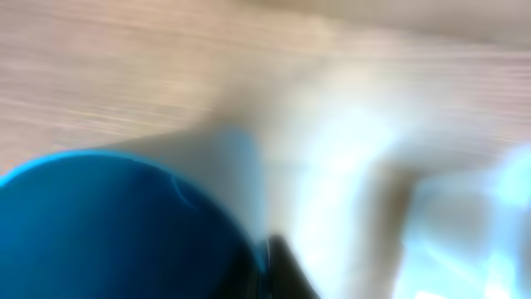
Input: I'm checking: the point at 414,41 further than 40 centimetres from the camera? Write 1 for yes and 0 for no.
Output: 0
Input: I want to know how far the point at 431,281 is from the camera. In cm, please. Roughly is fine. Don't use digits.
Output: Twenty-seven centimetres
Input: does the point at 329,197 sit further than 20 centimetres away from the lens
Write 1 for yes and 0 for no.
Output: 1
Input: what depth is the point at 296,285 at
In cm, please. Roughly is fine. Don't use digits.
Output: Six centimetres
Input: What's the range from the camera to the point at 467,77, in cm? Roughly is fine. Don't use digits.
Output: Twenty-eight centimetres
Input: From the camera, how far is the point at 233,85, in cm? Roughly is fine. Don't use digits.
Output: Twenty-nine centimetres
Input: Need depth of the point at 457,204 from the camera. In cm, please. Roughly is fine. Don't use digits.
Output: Twenty-seven centimetres
